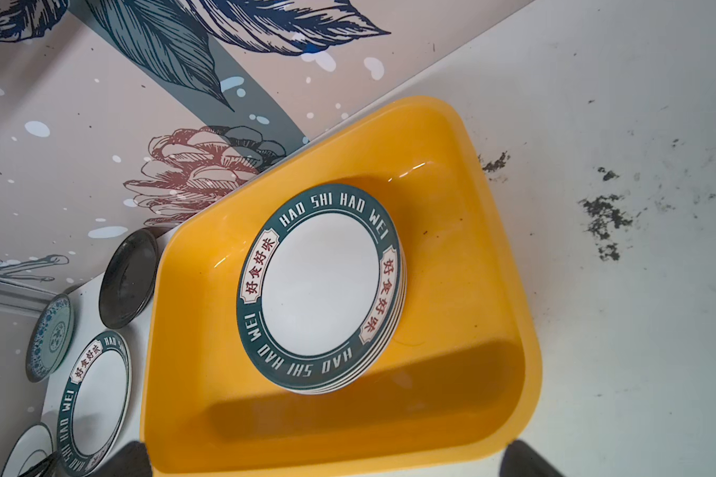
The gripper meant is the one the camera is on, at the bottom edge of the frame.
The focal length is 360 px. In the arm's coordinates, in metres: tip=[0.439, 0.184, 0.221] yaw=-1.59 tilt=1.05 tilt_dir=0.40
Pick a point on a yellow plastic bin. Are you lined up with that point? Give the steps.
Yellow plastic bin: pixel (445, 400)
Going straight down, the gripper lands at: (462, 446)
Offset right in the picture ~ -0.027 m
Offset up in the picture ~ 0.027 m
Picture right, in the arm's axes = (cos(yaw), sin(yaw)) = (cos(-1.59), sin(-1.59)) = (-0.019, -1.000)
Picture up, in the arm's axes = (-sin(yaw), cos(yaw)) = (1.000, -0.019)
Move = offset right * picture right + offset up * picture up = -0.027 * (-0.019, -1.000) + 0.027 * (1.000, -0.019) = (0.028, 0.026) m
New position = tip + move = (0.439, 0.184) + (0.028, 0.026) = (0.467, 0.210) m
Distance to move = sqrt(0.028**2 + 0.026**2) = 0.038 m
Lined up (within 0.02 m)? 0.038 >= 0.02, so no
